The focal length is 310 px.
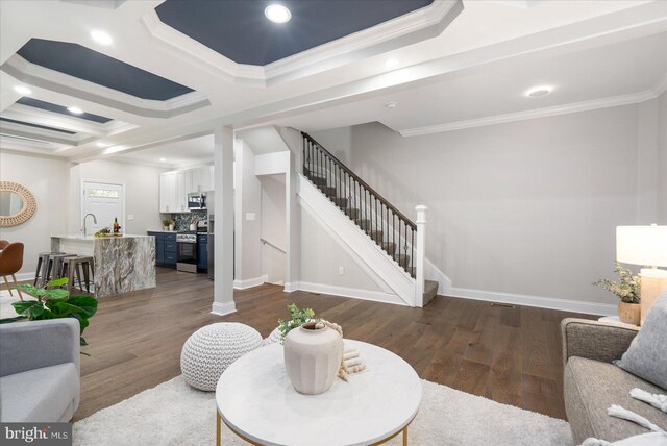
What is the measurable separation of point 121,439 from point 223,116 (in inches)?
137

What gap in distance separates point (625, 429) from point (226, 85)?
12.1 ft

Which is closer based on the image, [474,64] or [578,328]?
[578,328]

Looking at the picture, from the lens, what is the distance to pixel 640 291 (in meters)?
2.38

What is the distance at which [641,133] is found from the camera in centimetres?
378

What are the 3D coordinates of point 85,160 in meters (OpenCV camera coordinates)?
(-5.26, -1.32, 6.57)

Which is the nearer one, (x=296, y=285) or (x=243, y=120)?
(x=243, y=120)

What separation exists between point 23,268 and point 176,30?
6644mm

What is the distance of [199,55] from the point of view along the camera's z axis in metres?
2.78

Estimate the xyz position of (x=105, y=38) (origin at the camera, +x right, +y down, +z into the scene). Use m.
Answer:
(-1.73, -1.40, 2.34)

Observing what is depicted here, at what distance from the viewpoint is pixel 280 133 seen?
496 centimetres

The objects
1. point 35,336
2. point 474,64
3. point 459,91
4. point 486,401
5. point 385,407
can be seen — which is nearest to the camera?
point 385,407

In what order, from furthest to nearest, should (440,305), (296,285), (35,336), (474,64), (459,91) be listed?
(296,285)
(440,305)
(459,91)
(474,64)
(35,336)

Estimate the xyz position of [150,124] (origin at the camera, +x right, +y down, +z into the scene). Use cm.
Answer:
(-264, -142, 446)

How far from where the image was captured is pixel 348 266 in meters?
4.91

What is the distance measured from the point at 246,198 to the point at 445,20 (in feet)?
13.5

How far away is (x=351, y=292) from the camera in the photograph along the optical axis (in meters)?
4.89

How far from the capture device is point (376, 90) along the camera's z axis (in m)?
2.95

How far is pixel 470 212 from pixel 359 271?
1991 millimetres

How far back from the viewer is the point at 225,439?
169 centimetres

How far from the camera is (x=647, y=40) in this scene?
2533 mm

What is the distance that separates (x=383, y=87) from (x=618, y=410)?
271 cm

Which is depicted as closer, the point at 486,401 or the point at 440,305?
the point at 486,401
